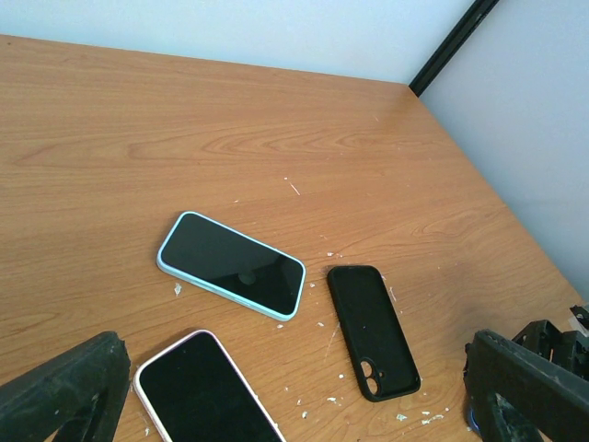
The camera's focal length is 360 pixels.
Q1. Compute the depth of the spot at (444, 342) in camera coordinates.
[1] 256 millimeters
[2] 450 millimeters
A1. 2

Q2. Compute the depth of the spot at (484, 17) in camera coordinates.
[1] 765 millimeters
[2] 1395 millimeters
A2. 1

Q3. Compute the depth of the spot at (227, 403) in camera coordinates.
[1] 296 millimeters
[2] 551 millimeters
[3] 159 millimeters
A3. 1

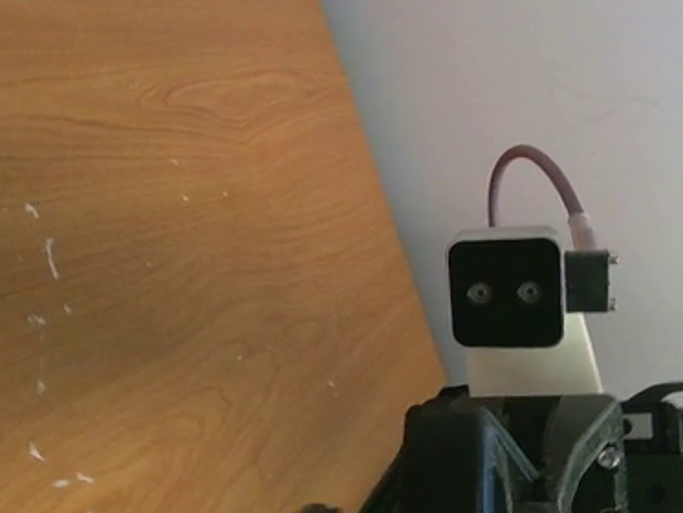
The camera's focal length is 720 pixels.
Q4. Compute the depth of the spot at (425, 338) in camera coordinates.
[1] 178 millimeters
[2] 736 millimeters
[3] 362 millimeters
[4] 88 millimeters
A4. 2

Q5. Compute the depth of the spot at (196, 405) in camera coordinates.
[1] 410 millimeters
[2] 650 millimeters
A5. 1

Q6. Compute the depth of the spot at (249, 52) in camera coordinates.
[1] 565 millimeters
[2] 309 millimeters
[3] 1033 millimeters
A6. 1

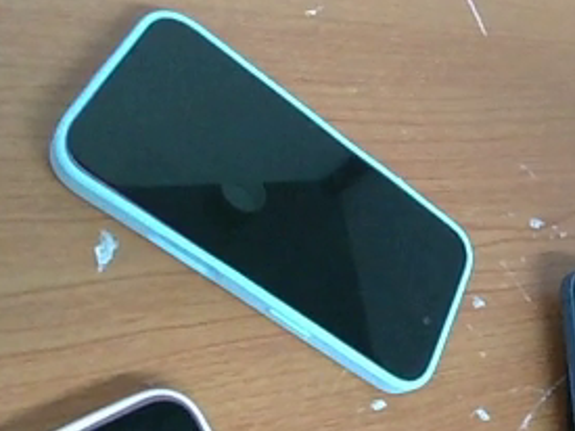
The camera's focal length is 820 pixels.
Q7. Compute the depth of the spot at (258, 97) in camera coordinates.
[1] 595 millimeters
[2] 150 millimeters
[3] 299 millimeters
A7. 3

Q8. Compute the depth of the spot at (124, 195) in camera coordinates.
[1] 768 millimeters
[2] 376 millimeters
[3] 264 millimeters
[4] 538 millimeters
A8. 3

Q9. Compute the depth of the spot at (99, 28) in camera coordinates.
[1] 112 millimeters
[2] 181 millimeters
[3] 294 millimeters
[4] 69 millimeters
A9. 3

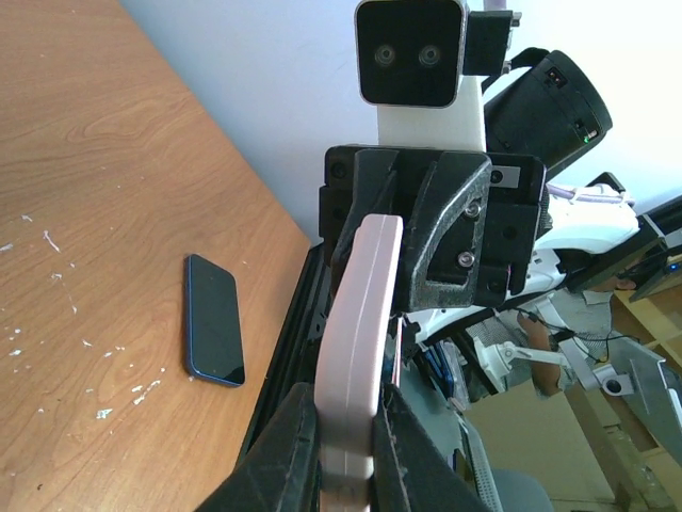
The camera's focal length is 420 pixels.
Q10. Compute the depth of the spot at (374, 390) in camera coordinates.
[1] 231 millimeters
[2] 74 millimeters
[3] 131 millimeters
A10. 2

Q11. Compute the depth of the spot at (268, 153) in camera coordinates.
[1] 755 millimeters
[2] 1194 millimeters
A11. 1

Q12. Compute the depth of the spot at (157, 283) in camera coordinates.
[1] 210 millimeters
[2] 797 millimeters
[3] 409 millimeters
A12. 3

